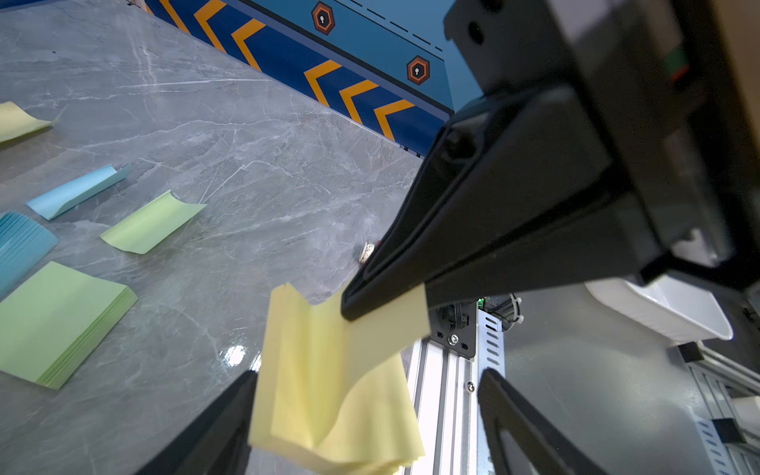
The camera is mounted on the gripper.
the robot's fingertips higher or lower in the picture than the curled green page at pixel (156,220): lower
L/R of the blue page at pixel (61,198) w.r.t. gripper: left
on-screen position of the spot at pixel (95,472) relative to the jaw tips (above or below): below
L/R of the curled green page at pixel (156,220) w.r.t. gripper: left
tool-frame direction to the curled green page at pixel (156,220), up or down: down
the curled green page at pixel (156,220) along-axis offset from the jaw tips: 20.8 cm
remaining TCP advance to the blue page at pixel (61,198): 19.1 cm
